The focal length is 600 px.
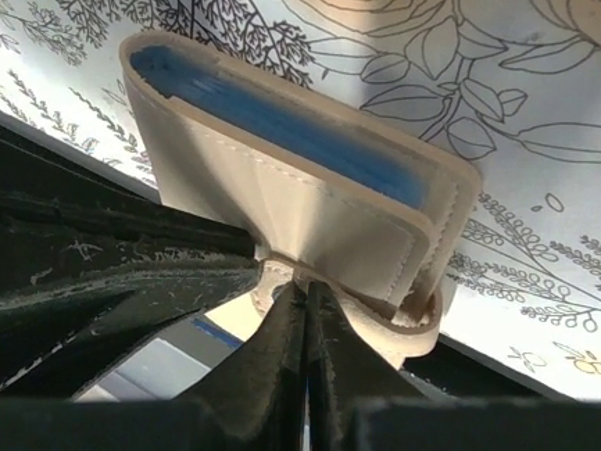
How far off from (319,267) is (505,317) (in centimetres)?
4.6

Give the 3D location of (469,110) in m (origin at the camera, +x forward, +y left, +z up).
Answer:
(0.101, -0.029, 0.019)

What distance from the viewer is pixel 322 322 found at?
11.2 cm

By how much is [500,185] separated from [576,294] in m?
0.032

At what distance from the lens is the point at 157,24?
12.9 centimetres

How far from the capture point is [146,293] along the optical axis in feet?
0.423

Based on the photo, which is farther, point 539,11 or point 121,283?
point 121,283

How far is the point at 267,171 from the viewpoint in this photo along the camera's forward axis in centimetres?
12.3

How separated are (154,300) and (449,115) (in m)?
0.074

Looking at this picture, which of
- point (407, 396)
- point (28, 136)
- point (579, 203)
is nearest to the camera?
point (407, 396)

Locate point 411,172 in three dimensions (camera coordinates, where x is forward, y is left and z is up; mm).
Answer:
(114, -21, 10)

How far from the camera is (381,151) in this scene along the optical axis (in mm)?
115

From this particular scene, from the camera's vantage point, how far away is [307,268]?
0.474 ft

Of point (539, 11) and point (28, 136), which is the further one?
point (28, 136)

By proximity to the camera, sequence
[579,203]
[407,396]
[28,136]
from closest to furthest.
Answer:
[407,396]
[579,203]
[28,136]

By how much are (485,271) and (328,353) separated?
5.3cm

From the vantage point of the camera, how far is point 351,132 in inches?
4.57

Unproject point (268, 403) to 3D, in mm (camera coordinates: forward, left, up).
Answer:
(75, 4, -22)

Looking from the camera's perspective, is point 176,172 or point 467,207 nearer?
point 467,207

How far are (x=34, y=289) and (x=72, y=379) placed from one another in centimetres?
4.9

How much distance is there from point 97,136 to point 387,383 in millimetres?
137

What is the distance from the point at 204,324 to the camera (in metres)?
0.270

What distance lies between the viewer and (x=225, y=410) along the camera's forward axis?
0.242 ft
